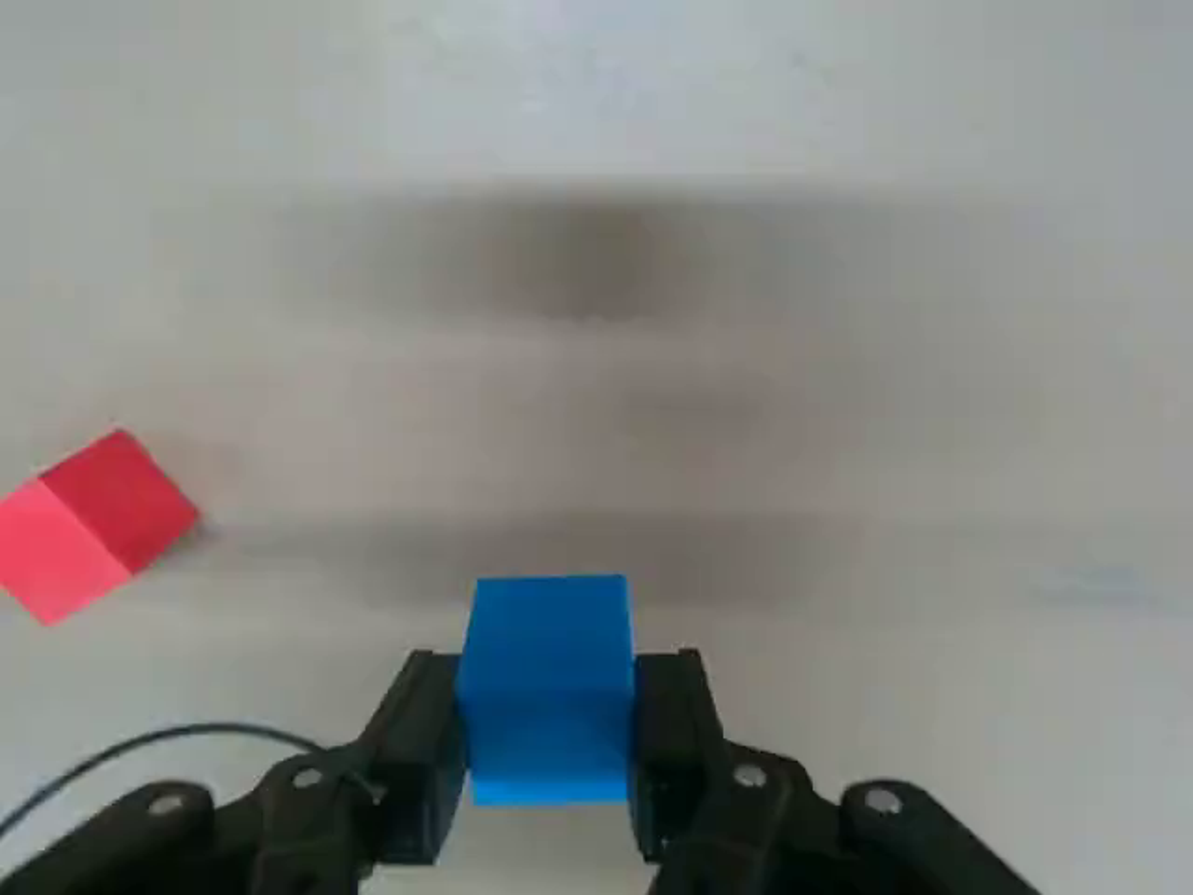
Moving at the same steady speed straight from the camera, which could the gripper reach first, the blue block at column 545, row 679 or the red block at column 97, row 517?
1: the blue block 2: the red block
1
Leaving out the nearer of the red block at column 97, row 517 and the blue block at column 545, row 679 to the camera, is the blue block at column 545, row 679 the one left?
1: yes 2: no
2
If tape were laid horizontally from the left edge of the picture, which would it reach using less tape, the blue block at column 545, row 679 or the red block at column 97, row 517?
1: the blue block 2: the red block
2
